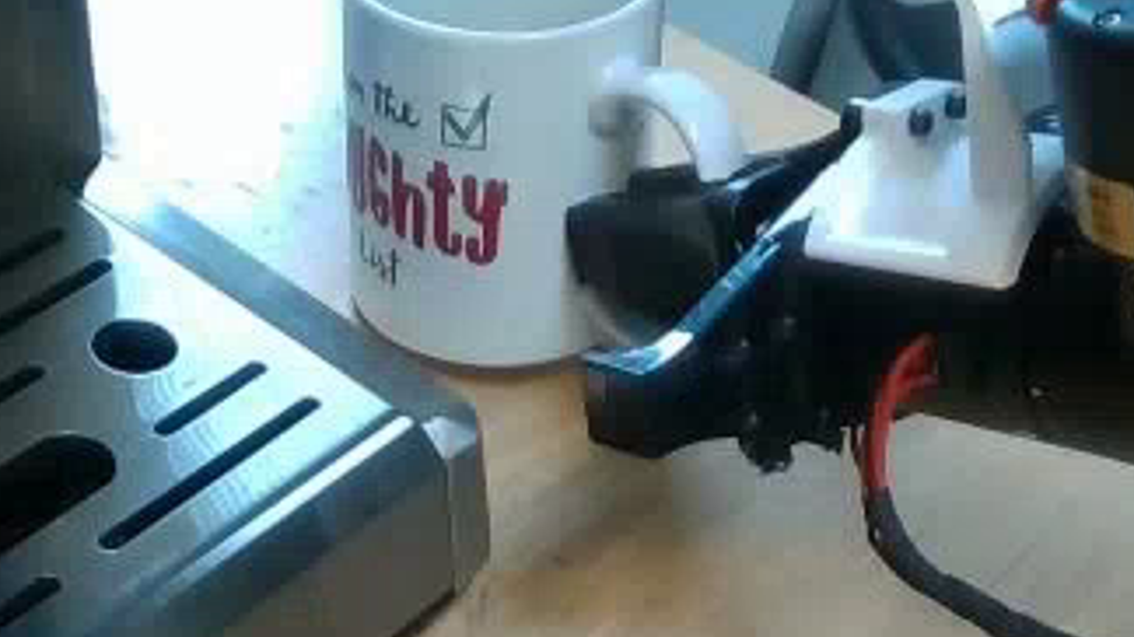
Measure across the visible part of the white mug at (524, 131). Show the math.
Actual size ~ 9.8 cm
Edges: (347, 137), (735, 126)
Size in pixels = sqrt((735 - 347)**2 + (137 - 126)**2) = 388 px
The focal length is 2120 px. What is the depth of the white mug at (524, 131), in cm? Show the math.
Distance = focal length * actual size / size in pixels = 2120 * 9.8 / 388 = 53.5 cm
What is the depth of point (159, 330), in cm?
47.1
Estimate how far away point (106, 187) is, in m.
0.51
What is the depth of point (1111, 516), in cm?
56.5
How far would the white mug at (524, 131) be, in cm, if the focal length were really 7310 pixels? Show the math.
Distance = focal length * actual size / size in pixels = 7310 * 9.8 / 388 = 184.6 cm
